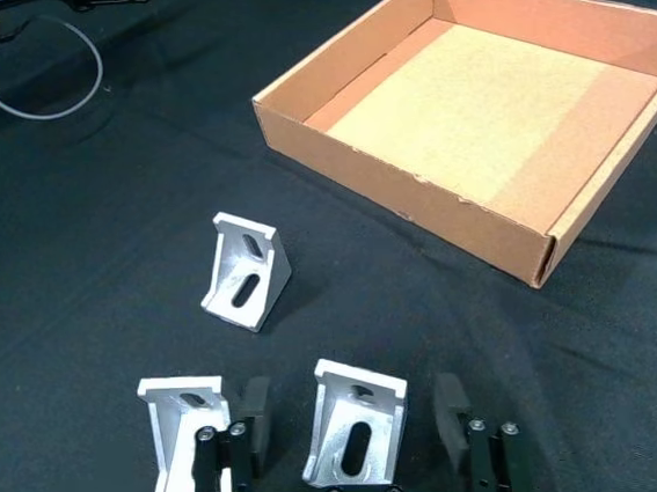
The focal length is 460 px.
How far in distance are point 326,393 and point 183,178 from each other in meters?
0.192

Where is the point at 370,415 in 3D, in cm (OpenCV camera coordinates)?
(1.8, 7.3, 19.7)

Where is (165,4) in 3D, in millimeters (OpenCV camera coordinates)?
(-178, -265, 486)

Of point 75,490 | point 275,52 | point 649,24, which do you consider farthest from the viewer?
point 275,52

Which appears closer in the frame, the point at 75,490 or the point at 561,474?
the point at 561,474

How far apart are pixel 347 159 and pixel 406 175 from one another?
0.140ft

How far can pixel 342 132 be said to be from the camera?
31.7 centimetres

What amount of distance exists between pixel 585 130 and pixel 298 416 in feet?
0.803

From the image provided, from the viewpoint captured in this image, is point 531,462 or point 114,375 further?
point 114,375

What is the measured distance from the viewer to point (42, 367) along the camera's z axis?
0.241 metres

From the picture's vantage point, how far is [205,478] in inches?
4.78

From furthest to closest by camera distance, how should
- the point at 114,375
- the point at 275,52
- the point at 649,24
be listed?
the point at 275,52 > the point at 649,24 > the point at 114,375

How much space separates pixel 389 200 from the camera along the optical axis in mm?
264

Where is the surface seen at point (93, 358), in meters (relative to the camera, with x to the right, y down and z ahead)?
(-0.126, 0.060, 0.240)

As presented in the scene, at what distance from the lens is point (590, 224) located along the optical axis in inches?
9.74

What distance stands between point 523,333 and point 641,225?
0.094 m

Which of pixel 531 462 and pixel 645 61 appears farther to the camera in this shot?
pixel 645 61

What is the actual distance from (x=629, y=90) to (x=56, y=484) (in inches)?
15.75

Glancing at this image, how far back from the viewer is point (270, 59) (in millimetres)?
391

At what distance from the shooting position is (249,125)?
1.113 feet

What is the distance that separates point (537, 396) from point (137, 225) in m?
0.248

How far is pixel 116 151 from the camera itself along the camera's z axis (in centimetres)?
34.4

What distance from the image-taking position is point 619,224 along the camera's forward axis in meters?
0.245
